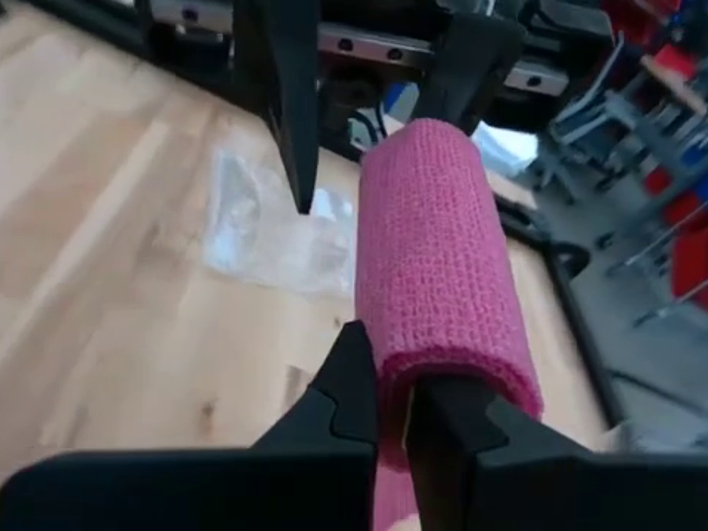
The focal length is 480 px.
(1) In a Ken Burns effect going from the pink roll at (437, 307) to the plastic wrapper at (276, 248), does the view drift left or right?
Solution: left
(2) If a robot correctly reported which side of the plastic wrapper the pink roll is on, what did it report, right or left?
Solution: right
